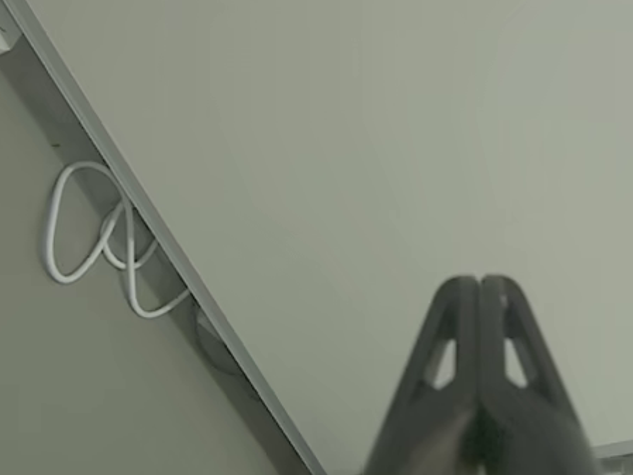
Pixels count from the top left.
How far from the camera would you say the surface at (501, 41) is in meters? Approx. 0.60 meters.
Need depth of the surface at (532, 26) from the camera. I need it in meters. Approx. 0.59 meters.
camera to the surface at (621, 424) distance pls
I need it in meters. Approx. 0.80 meters.
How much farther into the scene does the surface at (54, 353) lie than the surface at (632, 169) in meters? Approx. 0.11 meters.
